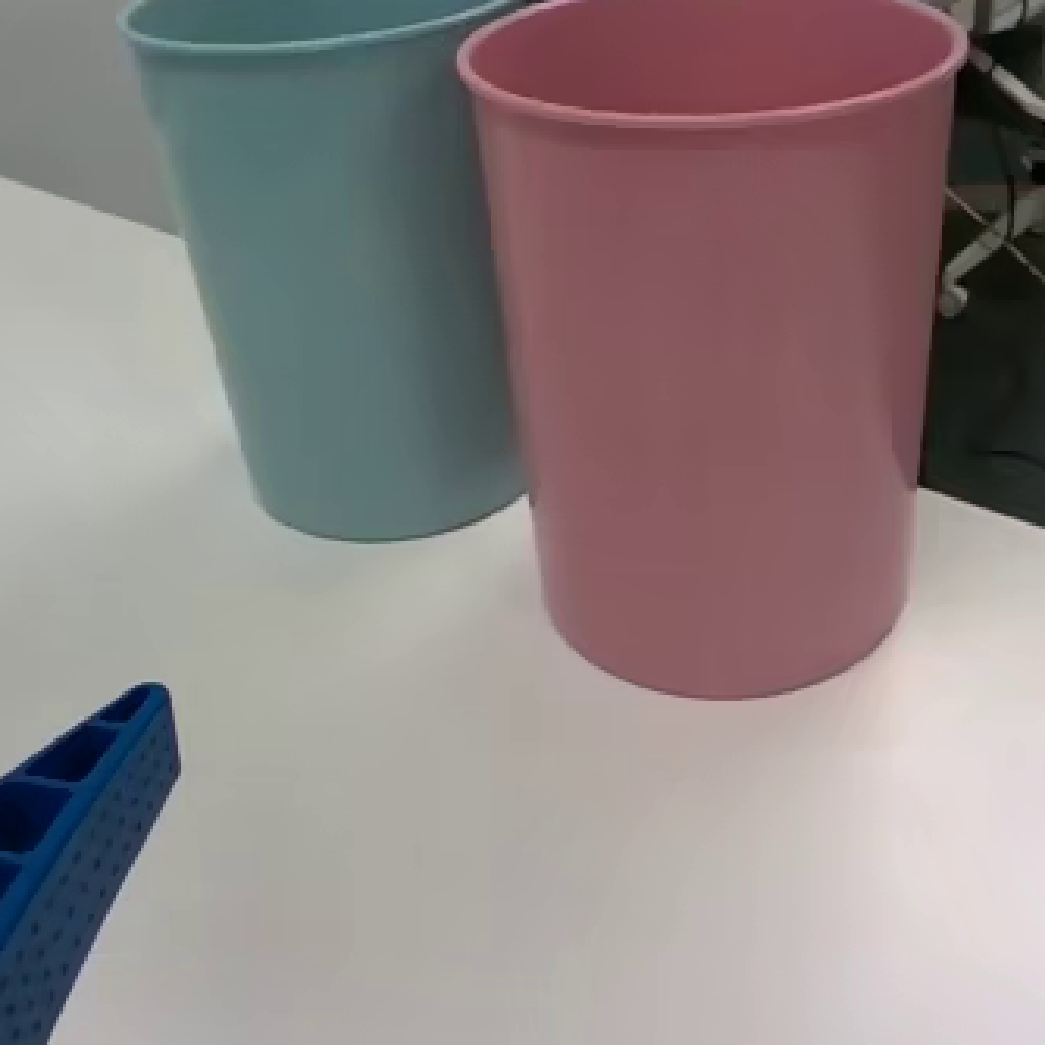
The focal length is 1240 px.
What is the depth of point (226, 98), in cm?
43.7
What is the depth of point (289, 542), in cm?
54.0
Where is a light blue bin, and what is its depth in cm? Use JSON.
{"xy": [326, 239], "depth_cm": 46.4}
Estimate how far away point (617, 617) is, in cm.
44.4
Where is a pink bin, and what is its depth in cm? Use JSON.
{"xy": [721, 317], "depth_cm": 36.4}
